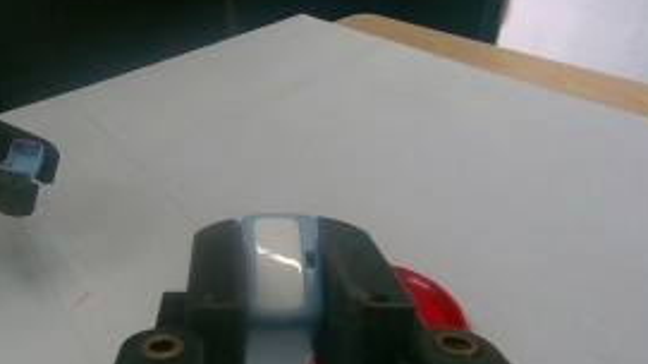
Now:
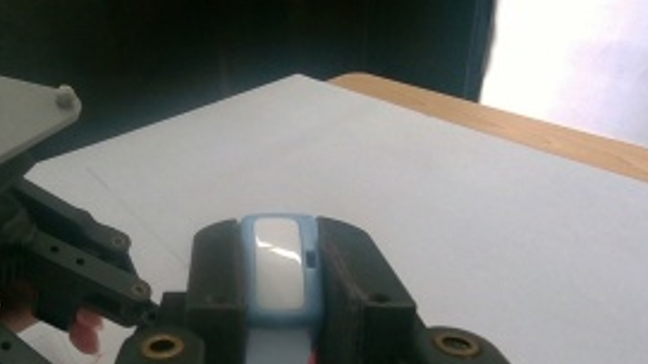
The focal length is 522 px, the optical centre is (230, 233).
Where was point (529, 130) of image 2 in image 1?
[544, 71]
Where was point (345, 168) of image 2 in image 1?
[348, 109]
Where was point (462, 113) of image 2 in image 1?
[474, 54]
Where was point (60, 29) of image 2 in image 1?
out of view
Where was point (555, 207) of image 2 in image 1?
[568, 148]
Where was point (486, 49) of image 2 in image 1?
out of view
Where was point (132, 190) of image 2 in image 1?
[127, 131]
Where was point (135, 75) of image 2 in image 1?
[136, 20]
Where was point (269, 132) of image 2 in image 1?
[270, 73]
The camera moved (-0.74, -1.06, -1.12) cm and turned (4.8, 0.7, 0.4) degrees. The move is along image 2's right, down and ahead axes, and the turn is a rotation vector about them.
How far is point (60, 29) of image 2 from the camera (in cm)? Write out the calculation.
Match in image 1: out of view, so can't triangulate
Depth ≈ 106.0 cm
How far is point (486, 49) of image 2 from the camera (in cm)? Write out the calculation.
Match in image 1: out of view, so can't triangulate
Depth ≈ 160.6 cm
